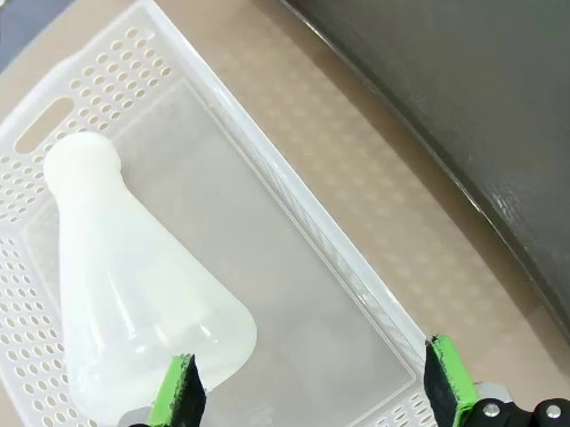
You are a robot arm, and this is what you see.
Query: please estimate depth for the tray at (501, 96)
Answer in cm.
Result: 24 centimeters
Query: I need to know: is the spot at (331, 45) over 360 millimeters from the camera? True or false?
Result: False
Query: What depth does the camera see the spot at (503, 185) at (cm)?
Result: 23 centimeters
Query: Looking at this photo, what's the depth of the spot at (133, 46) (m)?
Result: 0.23 meters
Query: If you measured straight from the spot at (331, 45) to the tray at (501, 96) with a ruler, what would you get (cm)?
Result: 12 centimeters
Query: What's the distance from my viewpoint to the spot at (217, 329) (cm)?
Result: 19 centimeters
